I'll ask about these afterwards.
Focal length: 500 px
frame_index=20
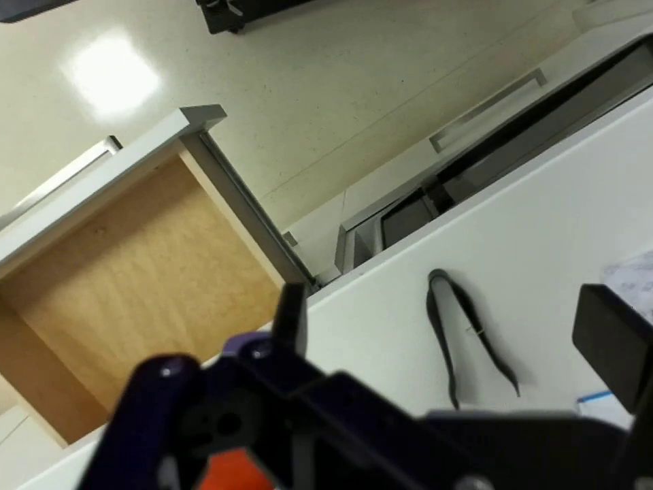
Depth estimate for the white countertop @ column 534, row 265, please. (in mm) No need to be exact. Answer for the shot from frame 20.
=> 511 millimetres
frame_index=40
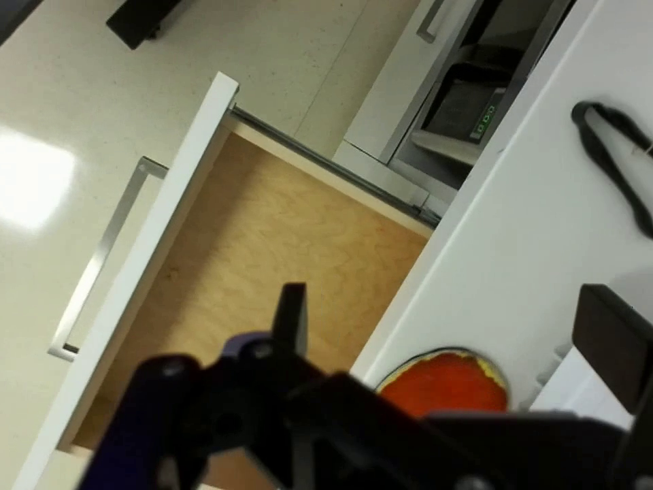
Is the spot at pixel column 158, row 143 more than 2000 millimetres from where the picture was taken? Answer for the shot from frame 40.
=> No
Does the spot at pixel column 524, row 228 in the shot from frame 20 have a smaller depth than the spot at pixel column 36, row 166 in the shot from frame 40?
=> Yes
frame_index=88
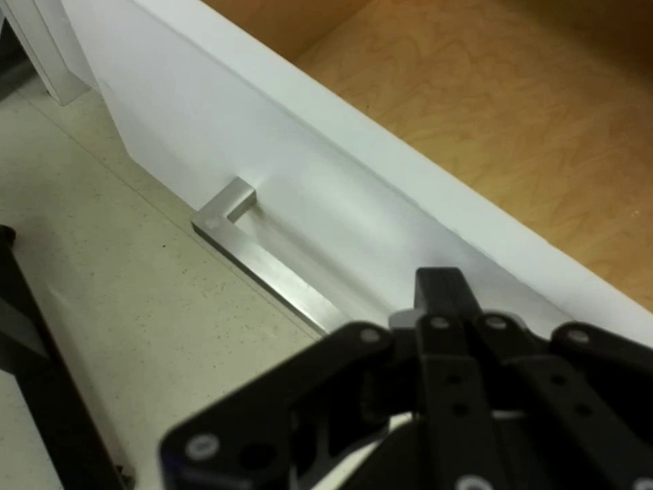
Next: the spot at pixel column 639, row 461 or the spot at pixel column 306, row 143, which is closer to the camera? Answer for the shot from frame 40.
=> The spot at pixel column 639, row 461
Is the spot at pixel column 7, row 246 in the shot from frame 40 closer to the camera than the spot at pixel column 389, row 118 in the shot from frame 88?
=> No
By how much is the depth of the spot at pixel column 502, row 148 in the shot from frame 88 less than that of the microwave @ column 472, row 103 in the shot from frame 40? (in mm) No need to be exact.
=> 308 millimetres
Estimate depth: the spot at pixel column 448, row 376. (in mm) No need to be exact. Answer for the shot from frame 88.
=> 96 millimetres
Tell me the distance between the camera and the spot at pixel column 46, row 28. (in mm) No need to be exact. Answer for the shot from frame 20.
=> 1416 millimetres
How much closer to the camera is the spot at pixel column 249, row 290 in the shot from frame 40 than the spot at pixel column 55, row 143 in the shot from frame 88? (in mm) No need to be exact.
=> 561 millimetres
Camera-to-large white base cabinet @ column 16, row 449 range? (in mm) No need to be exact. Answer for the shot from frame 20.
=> 1119 millimetres
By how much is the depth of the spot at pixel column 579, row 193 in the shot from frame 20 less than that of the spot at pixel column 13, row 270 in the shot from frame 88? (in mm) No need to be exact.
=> 470 millimetres
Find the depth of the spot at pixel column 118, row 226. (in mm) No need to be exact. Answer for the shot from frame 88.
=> 1137 millimetres
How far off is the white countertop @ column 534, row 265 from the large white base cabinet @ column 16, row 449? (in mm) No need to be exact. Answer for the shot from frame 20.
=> 1160 millimetres
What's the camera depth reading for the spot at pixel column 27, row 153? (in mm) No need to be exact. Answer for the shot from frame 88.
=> 1185 millimetres
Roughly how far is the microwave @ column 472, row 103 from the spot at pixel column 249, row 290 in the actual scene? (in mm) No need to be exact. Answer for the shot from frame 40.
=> 394 millimetres
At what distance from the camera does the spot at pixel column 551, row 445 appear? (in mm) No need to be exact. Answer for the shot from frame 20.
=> 87 millimetres
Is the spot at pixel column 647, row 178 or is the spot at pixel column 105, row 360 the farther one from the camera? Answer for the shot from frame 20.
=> The spot at pixel column 105, row 360
